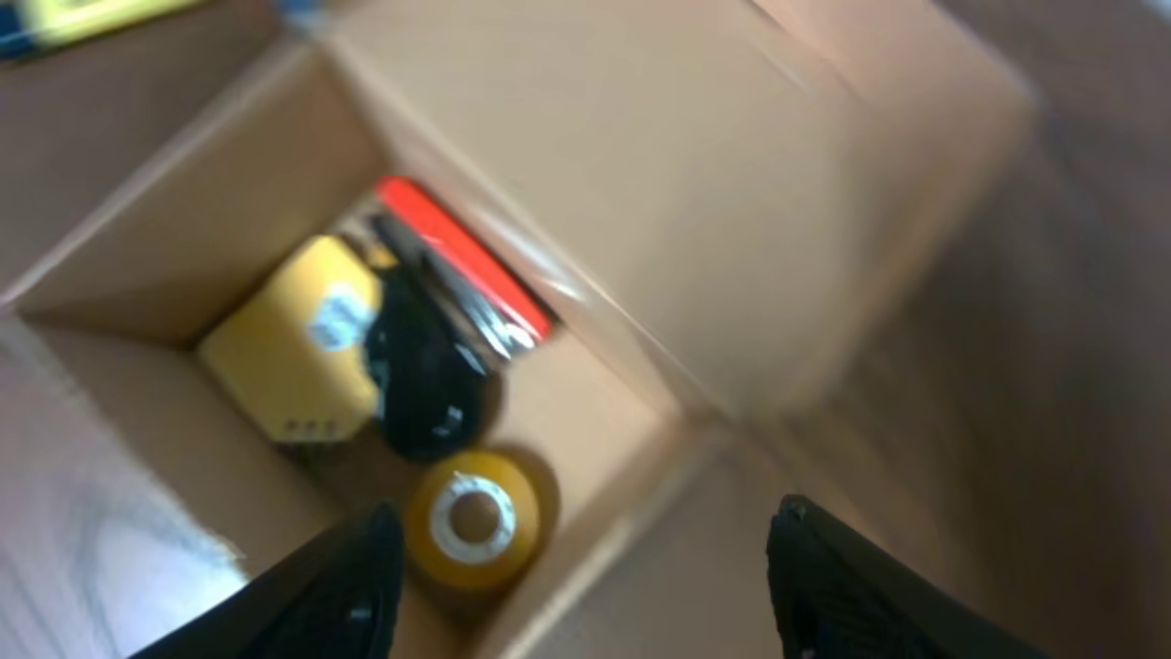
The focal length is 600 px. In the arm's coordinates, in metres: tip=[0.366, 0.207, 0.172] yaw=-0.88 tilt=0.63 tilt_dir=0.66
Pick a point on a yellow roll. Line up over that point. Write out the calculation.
Yellow roll: pixel (472, 566)
Going straight down, the gripper lands at: (573, 482)
Gap right in the picture ≈ -0.043 m
Gap up in the picture ≈ -0.035 m
Picture right, in the arm's axes = (cos(yaw), sin(yaw)) = (cos(-0.88), sin(-0.88)) = (0.637, -0.771)
Picture up, in the arm's axes = (-sin(yaw), cos(yaw)) = (0.771, 0.637)
Move = gap right · picture right + gap up · picture up = -0.043 · (0.637, -0.771) + (-0.035) · (0.771, 0.637) = (-0.054, 0.011) m
New position = tip + move = (0.366, 0.207) + (-0.054, 0.011) = (0.312, 0.218) m
Length of the move = √((-0.054)² + 0.011²) = 0.055 m
Lined up before moving (within 0.02 m)? 0.055 ≥ 0.02, so no
